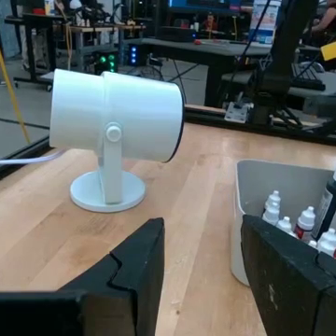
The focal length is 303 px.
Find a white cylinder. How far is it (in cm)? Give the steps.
Location: (116, 112)
Endpoints: (110, 212), (120, 74)
Span in pixels = √((120 − 110)² + (212 − 74)²) = 138 px
Actual span ≈ 16.8 cm
Depth = focal length × actual span ÷ span in pixels = 303 × 16.8 ÷ 138 = 36.9 cm
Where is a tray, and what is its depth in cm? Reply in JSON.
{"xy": [263, 188], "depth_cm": 38.1}
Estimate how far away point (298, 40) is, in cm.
58.1
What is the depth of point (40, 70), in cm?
363.9
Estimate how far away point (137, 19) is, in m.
3.779
